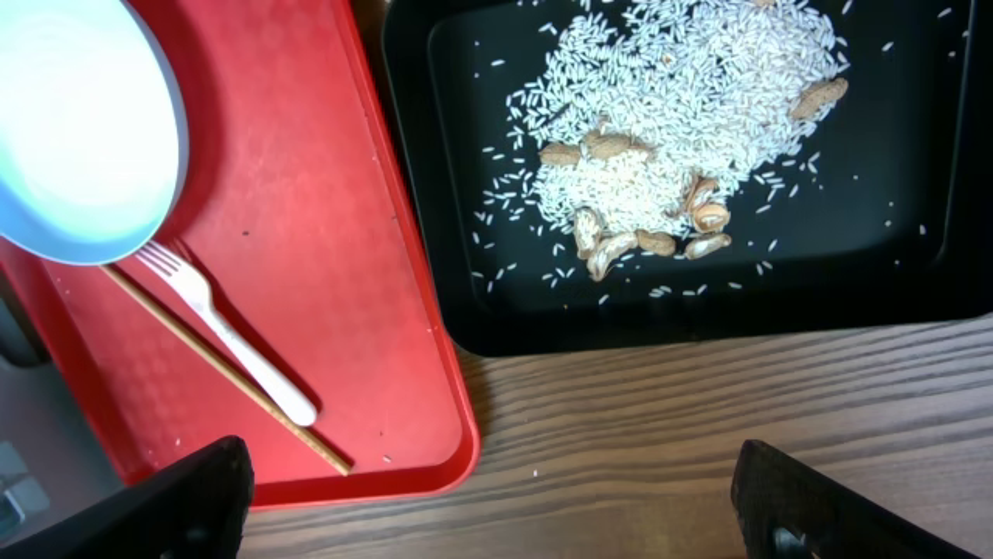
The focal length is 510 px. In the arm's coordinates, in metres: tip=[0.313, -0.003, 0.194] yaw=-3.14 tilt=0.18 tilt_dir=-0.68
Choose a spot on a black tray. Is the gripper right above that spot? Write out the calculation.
Black tray: pixel (902, 137)
Spot straight below the gripper: (543, 231)
Gap right in the image ≈ 0.170 m
Gap up in the image ≈ 0.054 m
Image right, in the arm's axes = (cos(yaw), sin(yaw)) = (cos(-3.14), sin(-3.14)) = (-1.000, -0.002)
Image up, in the arm's axes = (-sin(yaw), cos(yaw)) = (0.002, -1.000)
Move = gap right × image right + gap up × image up = 0.170 × (-1.000, -0.002) + 0.054 × (0.002, -1.000) = (-0.170, -0.054) m
Target = tip + move = (0.313, -0.003) + (-0.170, -0.054) = (0.143, -0.057) m
Distance to move = √((-0.170)² + (-0.054)²) = 0.178 m
Lined up (within 0.02 m)? 0.178 ≥ 0.02, so no
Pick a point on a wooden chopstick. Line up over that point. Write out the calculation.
Wooden chopstick: pixel (171, 323)
Spot straight below the gripper: (543, 231)
Gap right in the image ≈ -0.253 m
Gap up in the image ≈ -0.076 m
Image right, in the arm's axes = (cos(yaw), sin(yaw)) = (cos(-3.14), sin(-3.14)) = (-1.000, -0.002)
Image up, in the arm's axes = (-sin(yaw), cos(yaw)) = (0.002, -1.000)
Move = gap right × image right + gap up × image up = -0.253 × (-1.000, -0.002) + (-0.076) × (0.002, -1.000) = (0.253, 0.077) m
Target = tip + move = (0.313, -0.003) + (0.253, 0.077) = (0.566, 0.074) m
Distance to move = √(0.253² + 0.077²) = 0.264 m
Lined up to begin with (within 0.02 m)? 0.264 ≥ 0.02, so no
